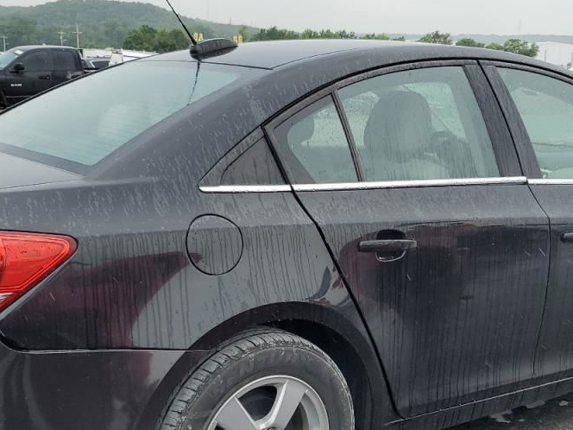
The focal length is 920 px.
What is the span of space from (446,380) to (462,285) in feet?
1.16

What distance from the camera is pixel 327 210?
2.95 metres

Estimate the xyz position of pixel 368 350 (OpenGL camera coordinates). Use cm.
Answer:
(27, -45, -303)

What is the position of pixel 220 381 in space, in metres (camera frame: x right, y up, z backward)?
(-0.19, -0.49, -2.67)

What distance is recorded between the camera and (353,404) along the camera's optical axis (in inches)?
122

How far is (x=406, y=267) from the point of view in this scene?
3.09 meters

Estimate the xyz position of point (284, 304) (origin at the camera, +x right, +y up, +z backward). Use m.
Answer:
(-0.01, -0.27, -2.80)

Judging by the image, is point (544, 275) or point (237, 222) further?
point (544, 275)

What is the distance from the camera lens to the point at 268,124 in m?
2.95

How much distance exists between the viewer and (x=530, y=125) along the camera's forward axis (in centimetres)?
361

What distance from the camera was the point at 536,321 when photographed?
137 inches

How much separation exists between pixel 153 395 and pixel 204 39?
5.47 ft

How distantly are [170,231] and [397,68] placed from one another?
3.91ft

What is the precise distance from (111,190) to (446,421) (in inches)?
61.2

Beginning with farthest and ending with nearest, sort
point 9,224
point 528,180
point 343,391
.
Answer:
point 528,180 → point 343,391 → point 9,224

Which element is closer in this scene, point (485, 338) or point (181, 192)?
point (181, 192)

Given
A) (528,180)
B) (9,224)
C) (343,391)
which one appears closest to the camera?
(9,224)

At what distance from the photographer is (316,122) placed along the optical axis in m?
3.06

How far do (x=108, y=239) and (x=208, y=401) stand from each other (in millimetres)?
555

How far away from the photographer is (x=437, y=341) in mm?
3217

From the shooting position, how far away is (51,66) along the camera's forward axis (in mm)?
23427

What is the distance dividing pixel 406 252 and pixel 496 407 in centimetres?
86
